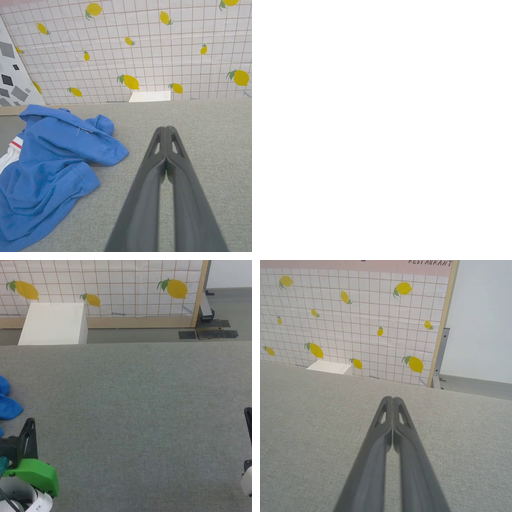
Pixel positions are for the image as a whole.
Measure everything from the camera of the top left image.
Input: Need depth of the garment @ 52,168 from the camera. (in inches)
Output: 10.3 in from the camera.
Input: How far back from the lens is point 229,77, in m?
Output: It's about 0.783 m away.
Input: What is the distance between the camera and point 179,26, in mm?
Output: Estimated at 707 mm.
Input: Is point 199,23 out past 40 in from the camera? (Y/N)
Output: N
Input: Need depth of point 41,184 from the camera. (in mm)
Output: Somewhere near 251 mm.
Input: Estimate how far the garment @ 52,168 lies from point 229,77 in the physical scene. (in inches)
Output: They're about 34.5 in apart.
